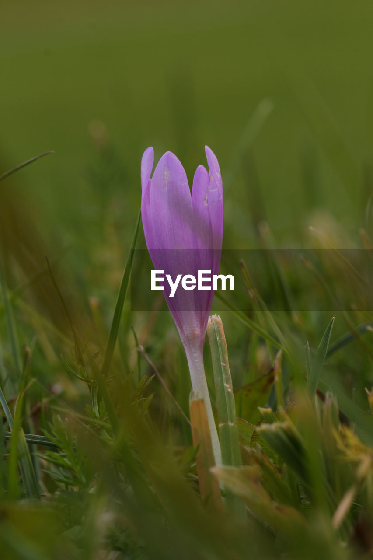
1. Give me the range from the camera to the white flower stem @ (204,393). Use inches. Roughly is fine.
~11 inches.
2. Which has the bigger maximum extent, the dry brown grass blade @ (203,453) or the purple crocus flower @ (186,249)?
The purple crocus flower.
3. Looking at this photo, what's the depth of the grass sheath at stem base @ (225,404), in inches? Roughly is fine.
~11 inches.
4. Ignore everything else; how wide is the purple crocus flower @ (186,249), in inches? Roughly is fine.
~1 inch.
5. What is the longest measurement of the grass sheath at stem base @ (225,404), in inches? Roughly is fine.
~3 inches.
